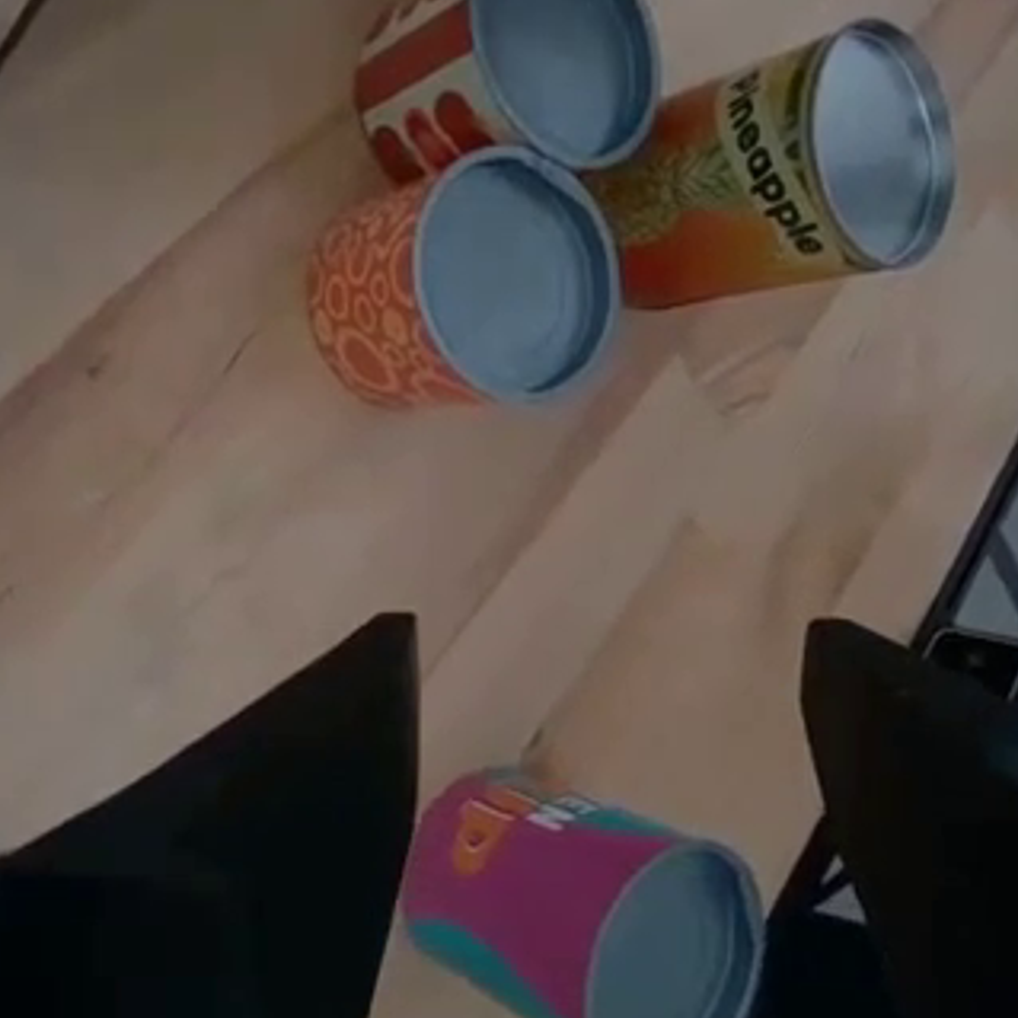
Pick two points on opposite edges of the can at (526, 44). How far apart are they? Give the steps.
Physical size ≈ 8.1 cm
Endpoints: (362, 56), (655, 36)
Size in pixels = √((655 − 362)² + (56 − 36)²) = 294 px
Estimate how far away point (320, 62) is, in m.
0.28
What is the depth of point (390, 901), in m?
0.09
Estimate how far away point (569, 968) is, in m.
0.25
